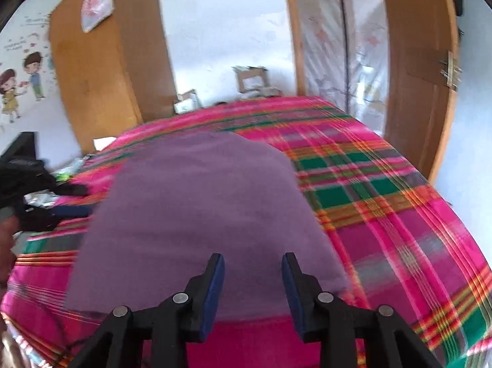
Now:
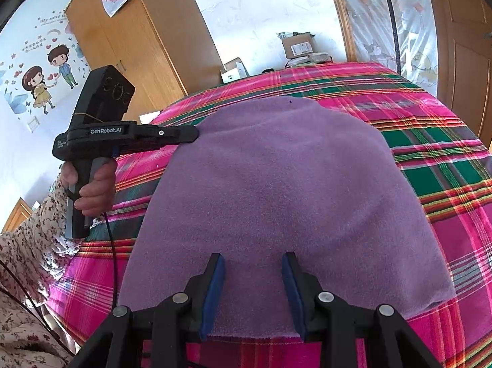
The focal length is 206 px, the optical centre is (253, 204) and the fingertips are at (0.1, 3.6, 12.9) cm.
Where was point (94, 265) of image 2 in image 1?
[43, 272]
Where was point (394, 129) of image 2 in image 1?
[312, 154]
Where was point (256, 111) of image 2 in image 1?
[186, 142]
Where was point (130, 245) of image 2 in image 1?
[73, 255]
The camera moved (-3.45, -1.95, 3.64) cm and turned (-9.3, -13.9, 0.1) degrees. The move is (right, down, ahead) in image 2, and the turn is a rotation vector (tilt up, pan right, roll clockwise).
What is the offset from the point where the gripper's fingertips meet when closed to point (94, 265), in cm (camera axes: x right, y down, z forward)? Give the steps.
Same point in image 1: (43, 272)
Lens distortion: too large to triangulate
Estimated depth ≈ 22.5 cm
Right of the camera ≈ -23.2 cm
Down from the camera ≈ 9.0 cm
Offset = (right, down, depth) - fingertips = (-23.2, 9.0, 22.5) - (0.1, 3.6, 12.9) = (-23.3, 5.4, 9.6) cm
If I closed now, would that point be between the fingertips? no
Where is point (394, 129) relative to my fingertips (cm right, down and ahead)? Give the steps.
Same point in image 1: (312, 154)
Lens distortion: too large to triangulate
Estimated depth ≈ 22.0 cm
Right of the camera ≈ 19.6 cm
Down from the camera ≈ -10.3 cm
Offset = (right, down, depth) - fingertips = (19.6, -10.3, 22.0) - (0.1, 3.6, 12.9) = (19.5, -13.9, 9.1) cm
If I closed now, would that point be between the fingertips? no
